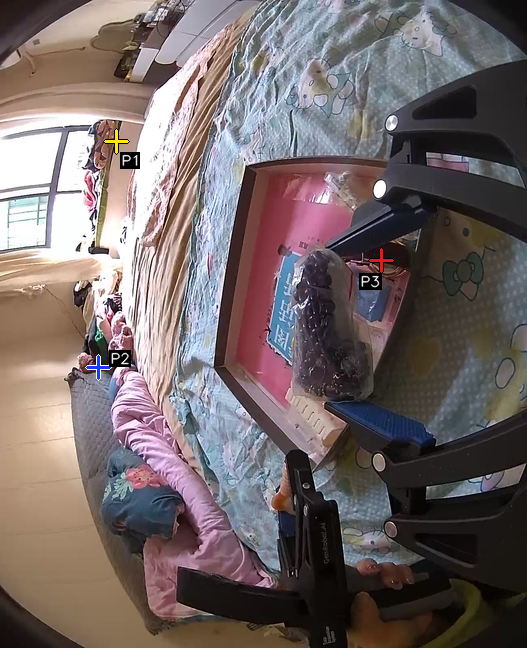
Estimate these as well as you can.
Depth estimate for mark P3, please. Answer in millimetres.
131 mm
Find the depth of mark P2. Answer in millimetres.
1839 mm
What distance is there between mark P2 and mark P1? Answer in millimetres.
2242 mm
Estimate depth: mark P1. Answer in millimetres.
1640 mm
